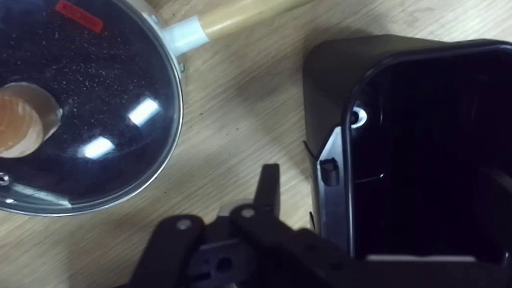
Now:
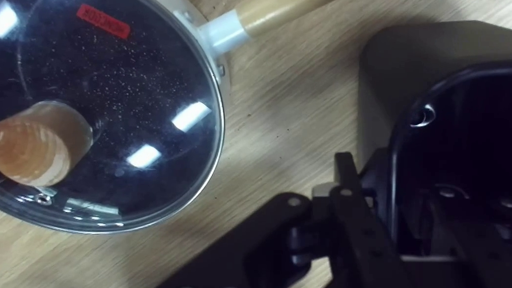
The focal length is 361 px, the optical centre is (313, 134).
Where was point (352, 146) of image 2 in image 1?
[295, 144]
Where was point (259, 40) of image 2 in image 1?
[215, 45]
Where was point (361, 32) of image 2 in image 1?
[303, 45]
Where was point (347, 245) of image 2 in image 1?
on the gripper
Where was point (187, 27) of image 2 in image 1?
[153, 26]
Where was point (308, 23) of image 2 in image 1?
[258, 35]
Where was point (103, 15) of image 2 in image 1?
[80, 11]
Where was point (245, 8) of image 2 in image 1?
[205, 15]
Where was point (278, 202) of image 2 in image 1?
on the gripper
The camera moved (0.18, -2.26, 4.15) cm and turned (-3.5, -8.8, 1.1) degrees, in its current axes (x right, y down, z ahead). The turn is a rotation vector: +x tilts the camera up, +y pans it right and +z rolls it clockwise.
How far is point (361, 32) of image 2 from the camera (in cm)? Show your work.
Same point in image 1: (303, 45)
Lens distortion: small
Without the rotation = (303, 45) rotated by (3.5, 8.8, -1.1) degrees = (357, 20)
Shift in y = 20 - 32 = -12 px
Pixels from centre = 20 - 134 = -114 px
Depth = (focal length × move down - pixels from centre × move ahead) / shift = (361 × (-2.26) - (-114) × 4.15) / (-12) = (-815.86 - (-473.1)) / (-12) = -342.76 / (-12) = 28.6 cm
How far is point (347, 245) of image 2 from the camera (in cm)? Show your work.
Same point in image 1: it moves with the camera, so can't triangulate
Estimated depth ≈ 9.5 cm
